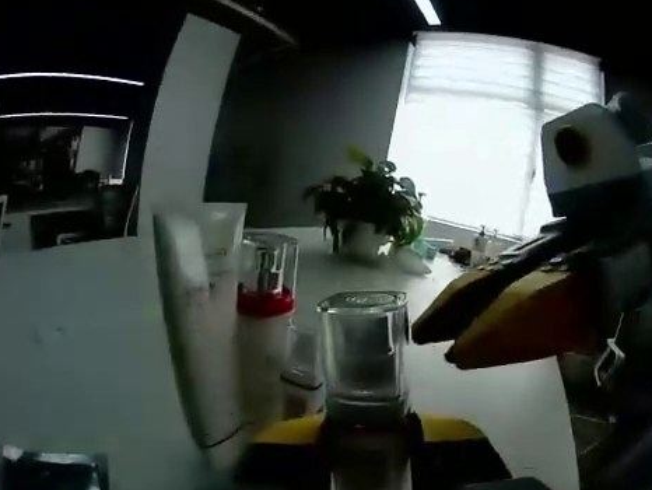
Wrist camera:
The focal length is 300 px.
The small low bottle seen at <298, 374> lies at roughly 17 centimetres from the camera.
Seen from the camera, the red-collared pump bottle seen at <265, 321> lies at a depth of 18 centimetres.
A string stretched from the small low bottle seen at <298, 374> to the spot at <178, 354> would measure 8 centimetres.
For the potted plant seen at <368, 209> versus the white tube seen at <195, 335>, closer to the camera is the white tube.
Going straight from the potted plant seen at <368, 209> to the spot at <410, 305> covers 38 centimetres.
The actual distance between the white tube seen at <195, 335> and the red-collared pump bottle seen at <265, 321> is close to 5 centimetres.
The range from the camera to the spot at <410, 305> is 58 centimetres.
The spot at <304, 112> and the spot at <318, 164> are 63 centimetres apart.
